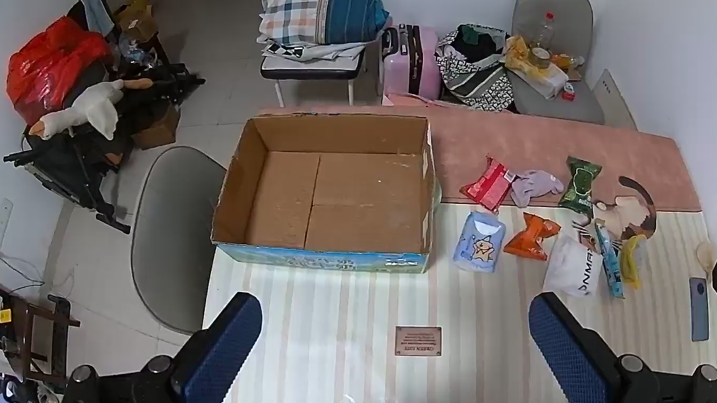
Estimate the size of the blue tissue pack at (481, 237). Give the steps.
Actual size: about 10.0 cm
Edge pixels: (470, 270), (490, 212)
Apparent size = sqrt((490 - 470)^2 + (270 - 212)^2) = 61 px
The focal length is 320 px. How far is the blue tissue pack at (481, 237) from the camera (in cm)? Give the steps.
Distance from the camera = focal length * actual size / apparent size = 320 * 10.0 / 61 = 52.5 cm
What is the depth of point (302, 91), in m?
1.625
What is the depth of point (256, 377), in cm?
41.7
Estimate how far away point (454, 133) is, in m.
0.643
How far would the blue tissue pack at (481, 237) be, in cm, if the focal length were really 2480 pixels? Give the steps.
Distance from the camera = focal length * actual size / apparent size = 2480 * 10.0 / 61 = 406.6 cm
